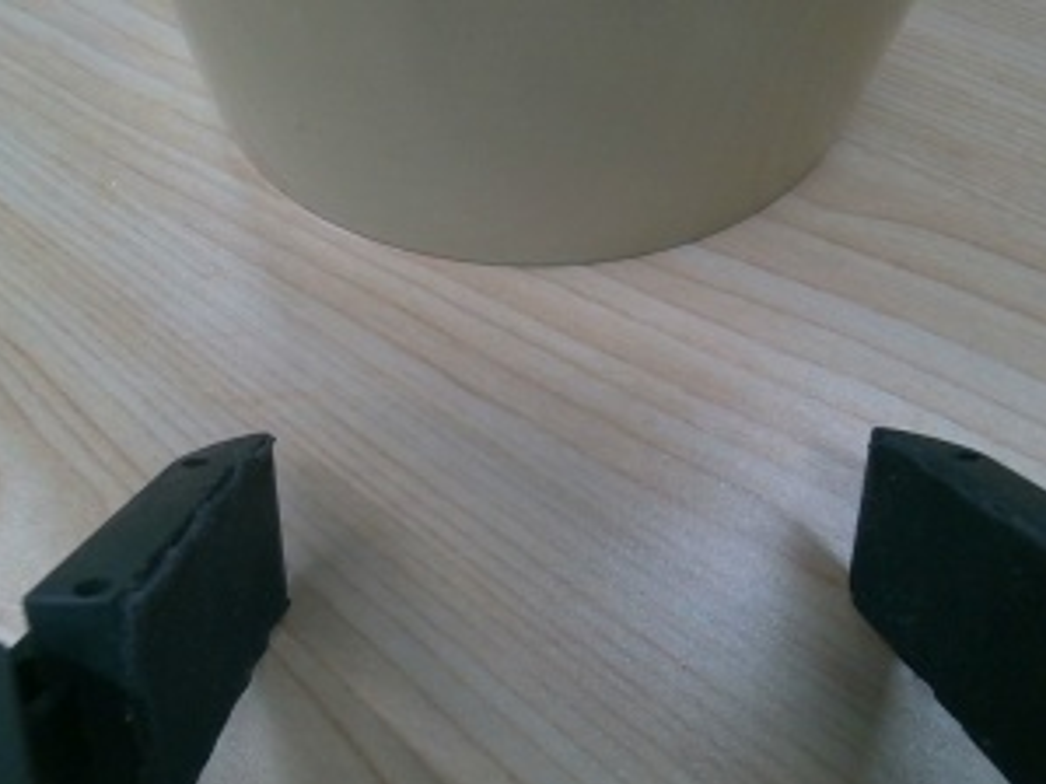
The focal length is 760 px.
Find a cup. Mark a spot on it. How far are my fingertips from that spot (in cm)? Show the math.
Where the fingertips would meet: pixel (562, 463), depth ~ 11.2 cm
Cup: pixel (516, 131), depth ~ 10.4 cm
Forward = object depth - fingertip depth = 10.4 - 11.2 = -0.8 cm
Right of the fingertips ~ -0.7 cm
Down from the fingertips ~ -4.6 cm
Straight-line distance = sqrt(forward**2 + right**2 + down**2) = sqrt((-0.8)**2 + (-0.7)**2 + (-4.6)**2) = 4.7 cm
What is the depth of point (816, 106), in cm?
11.8
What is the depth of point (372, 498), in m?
0.11
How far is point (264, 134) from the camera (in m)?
0.13
